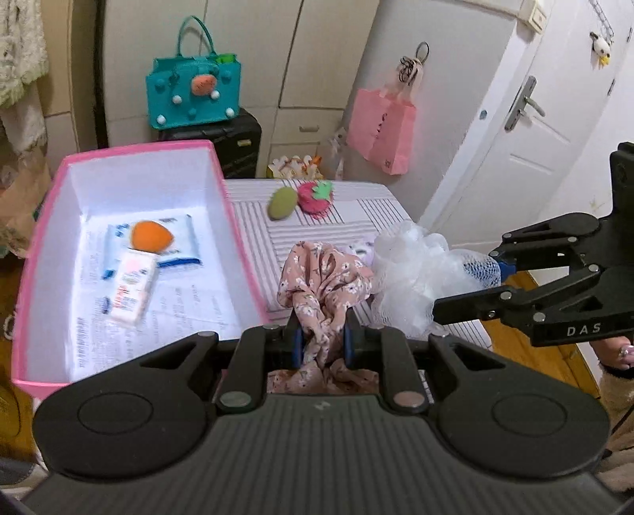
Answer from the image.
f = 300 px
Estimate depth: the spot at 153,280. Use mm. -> Approx. 283 millimetres
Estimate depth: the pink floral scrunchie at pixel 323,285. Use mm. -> Approx. 152 millimetres
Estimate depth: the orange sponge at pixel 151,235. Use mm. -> Approx. 290 millimetres
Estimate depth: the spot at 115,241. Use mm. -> Approx. 295 millimetres
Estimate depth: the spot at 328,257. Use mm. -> Approx. 161 millimetres
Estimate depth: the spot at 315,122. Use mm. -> Approx. 1259 millimetres
